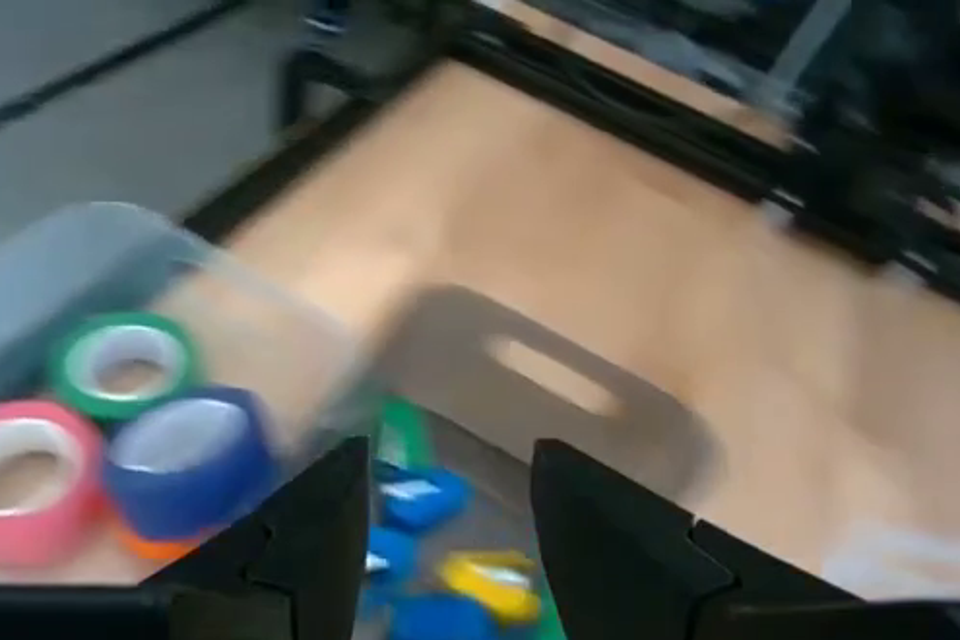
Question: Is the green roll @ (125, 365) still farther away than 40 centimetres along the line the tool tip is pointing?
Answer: no

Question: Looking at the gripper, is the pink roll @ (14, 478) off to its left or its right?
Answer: Left for the pink roll @ (14, 478).

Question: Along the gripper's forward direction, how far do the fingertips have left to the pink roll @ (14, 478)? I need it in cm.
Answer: Still 13.4 centimetres.

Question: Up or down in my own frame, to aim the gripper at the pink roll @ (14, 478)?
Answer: In the end effector's frame, the vertical direction toward the pink roll @ (14, 478) is down.

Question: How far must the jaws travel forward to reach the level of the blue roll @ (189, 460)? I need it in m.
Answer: That'd be 0.101 metres.

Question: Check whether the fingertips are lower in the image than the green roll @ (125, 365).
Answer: Yes.

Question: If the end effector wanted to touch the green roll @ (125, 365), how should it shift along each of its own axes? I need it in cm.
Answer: It's 13.6 centimetres left, 5.0 centimetres down and 17.8 centimetres forward in the gripper's frame.

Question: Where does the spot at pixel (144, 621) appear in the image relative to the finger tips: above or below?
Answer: The spot at pixel (144, 621) appears below the finger tips in the image.

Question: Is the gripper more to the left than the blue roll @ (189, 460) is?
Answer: no

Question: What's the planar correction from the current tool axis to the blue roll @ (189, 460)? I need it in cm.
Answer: To line the gripper up with the blue roll @ (189, 460) in its own frame, it should move 8.3 centimetres left and 5.7 centimetres down.

